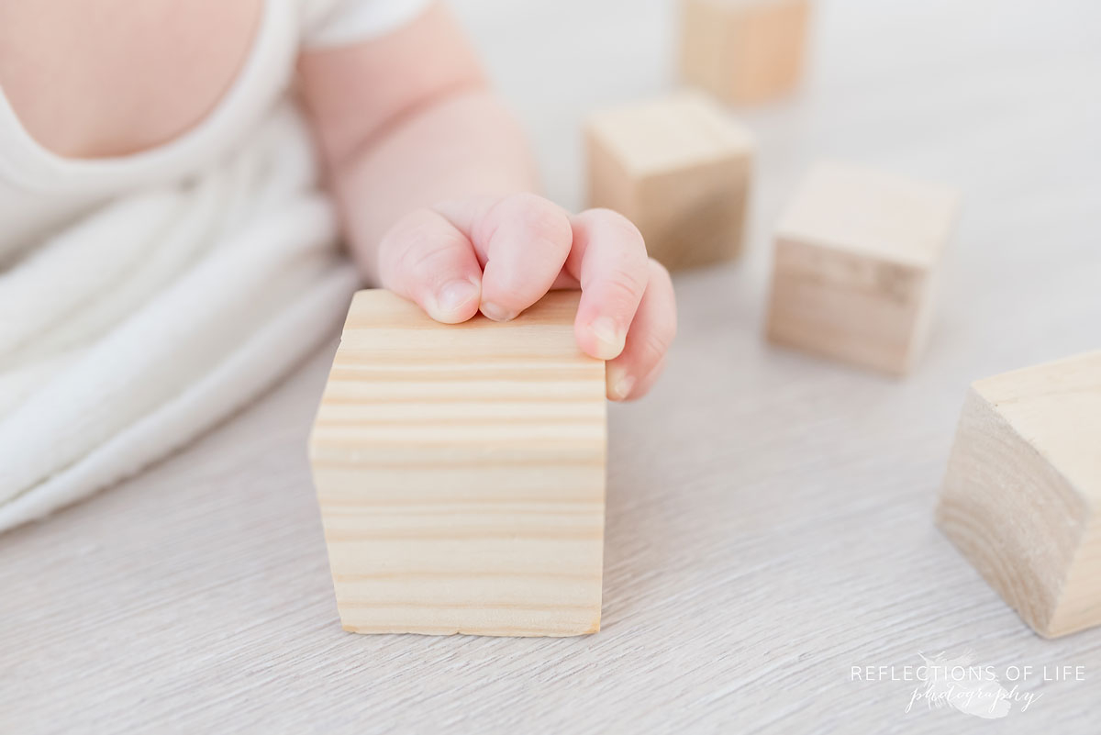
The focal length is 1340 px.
1. What's the minimum gripper opening that fits around the wooden block at pixel 461,473? Give it in m.
0.045 m
2. Quick one: depth of the wooden block at pixel 461,473? Give it in m.
0.202 m
